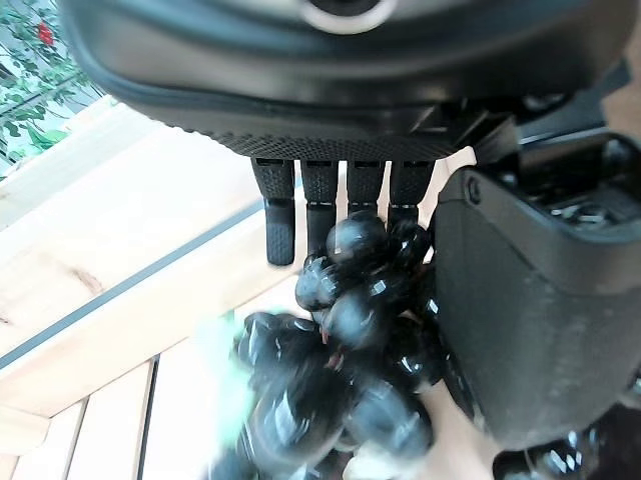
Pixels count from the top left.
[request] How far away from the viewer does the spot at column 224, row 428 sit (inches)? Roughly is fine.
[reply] 4 in from the camera.
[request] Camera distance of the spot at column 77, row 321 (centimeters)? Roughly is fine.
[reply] I'd estimate 24 cm.
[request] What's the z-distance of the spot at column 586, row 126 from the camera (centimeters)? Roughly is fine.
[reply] It's about 6 cm away.
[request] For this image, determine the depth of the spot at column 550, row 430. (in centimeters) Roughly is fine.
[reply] 7 cm or so.
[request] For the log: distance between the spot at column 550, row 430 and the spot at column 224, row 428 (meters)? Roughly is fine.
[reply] I get 0.10 m.
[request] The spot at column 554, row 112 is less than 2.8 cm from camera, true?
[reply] Nope.
